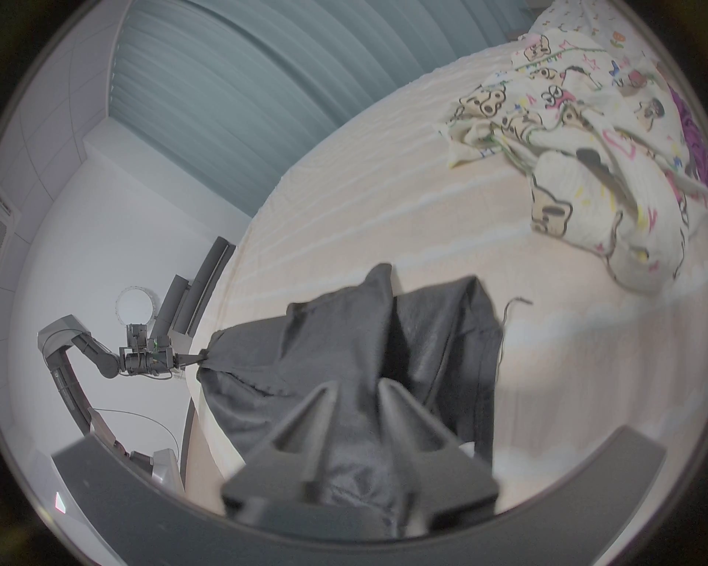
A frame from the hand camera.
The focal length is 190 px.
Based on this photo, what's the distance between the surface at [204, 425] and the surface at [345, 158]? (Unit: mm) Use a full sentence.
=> The surface at [204, 425] and the surface at [345, 158] sit about 780 mm from each other.
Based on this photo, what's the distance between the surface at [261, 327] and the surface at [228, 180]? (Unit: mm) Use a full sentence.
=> The surface at [261, 327] and the surface at [228, 180] sit about 2215 mm from each other.
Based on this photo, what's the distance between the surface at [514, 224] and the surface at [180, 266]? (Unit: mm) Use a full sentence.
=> The surface at [514, 224] and the surface at [180, 266] sit about 2541 mm from each other.
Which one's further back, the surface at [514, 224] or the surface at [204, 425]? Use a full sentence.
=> Of the surface at [514, 224] and the surface at [204, 425], the camera is farther from the surface at [204, 425].
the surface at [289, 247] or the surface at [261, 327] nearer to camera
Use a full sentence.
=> Of the surface at [289, 247] and the surface at [261, 327], the lower depth value goes to the surface at [261, 327].
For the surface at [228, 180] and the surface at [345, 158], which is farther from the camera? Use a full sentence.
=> Seen from the camera, of the surface at [228, 180] and the surface at [345, 158] the further one is the surface at [228, 180].
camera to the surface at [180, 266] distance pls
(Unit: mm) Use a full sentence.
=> In camera coordinates, the surface at [180, 266] has a depth of 1640 mm.
